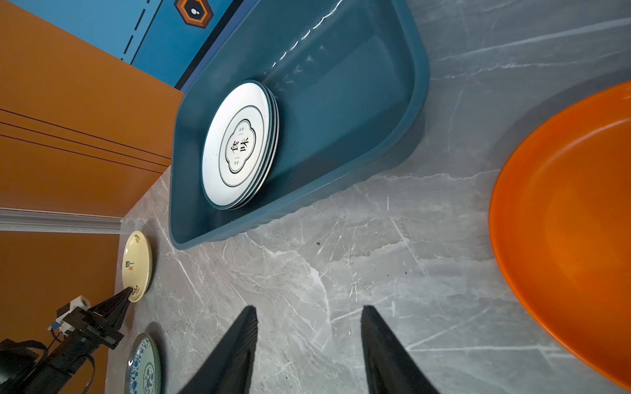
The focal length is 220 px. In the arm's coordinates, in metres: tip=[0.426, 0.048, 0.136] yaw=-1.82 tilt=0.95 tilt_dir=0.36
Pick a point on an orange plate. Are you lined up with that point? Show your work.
Orange plate: pixel (559, 214)
Going straight down, the gripper lands at: (395, 284)
Offset right in the image ≈ 0.103 m
Offset up in the image ≈ 0.045 m
Image right, in the arm's axes = (cos(yaw), sin(yaw)) = (cos(-1.82), sin(-1.82)) = (-0.247, -0.969)
Image up, in the arm's axes = (-sin(yaw), cos(yaw)) = (0.969, -0.247)
Move = offset right × image right + offset up × image up = 0.103 × (-0.247, -0.969) + 0.045 × (0.969, -0.247) = (0.018, -0.111) m
New position = tip + move = (0.426, 0.048) + (0.018, -0.111) = (0.444, -0.063) m
Distance to move = √(0.018² + (-0.111)²) = 0.112 m
Lined up (within 0.02 m)? 0.112 ≥ 0.02, so no
